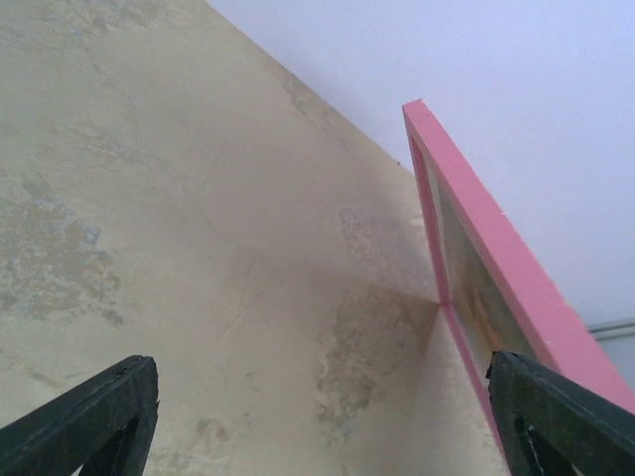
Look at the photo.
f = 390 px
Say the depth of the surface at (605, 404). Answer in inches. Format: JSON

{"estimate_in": 2.6}

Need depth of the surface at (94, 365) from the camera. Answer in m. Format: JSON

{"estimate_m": 0.306}

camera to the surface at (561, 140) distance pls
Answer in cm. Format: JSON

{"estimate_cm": 54.9}

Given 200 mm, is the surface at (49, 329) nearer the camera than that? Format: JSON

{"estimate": false}

